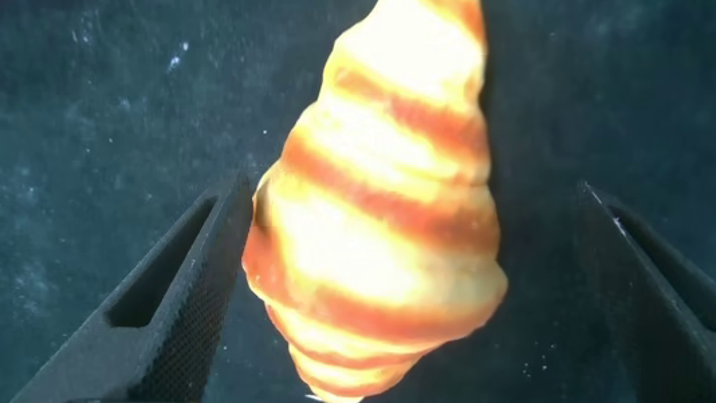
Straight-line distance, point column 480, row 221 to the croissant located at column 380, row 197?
3.1 cm.

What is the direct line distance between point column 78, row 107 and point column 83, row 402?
12.0 cm.

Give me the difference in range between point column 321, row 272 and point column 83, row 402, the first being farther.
5.3 cm.

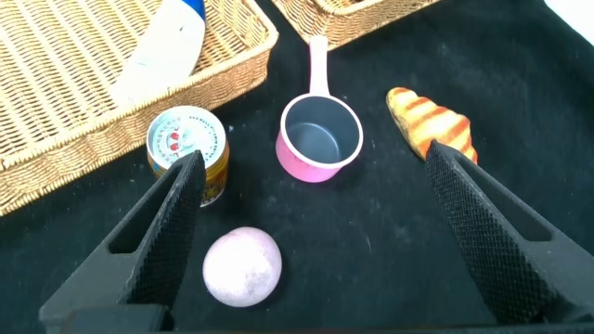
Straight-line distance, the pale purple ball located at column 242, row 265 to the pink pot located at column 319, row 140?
17.6 cm.

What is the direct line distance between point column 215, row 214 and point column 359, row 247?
15.7 cm.

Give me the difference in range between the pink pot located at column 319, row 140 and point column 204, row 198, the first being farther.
7.4 cm.

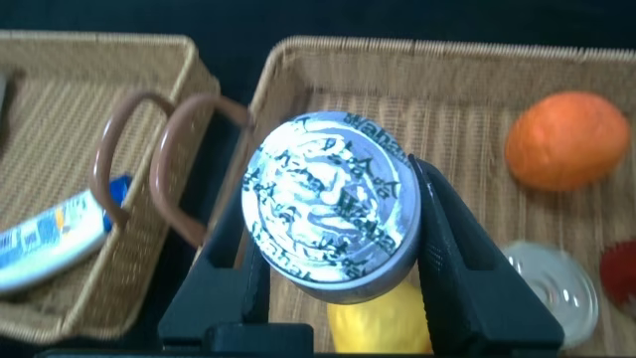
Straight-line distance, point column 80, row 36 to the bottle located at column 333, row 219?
44.3 cm.

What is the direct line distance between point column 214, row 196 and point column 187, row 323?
27.9 cm.

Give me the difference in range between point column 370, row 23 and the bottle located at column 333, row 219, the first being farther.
30.7 cm.

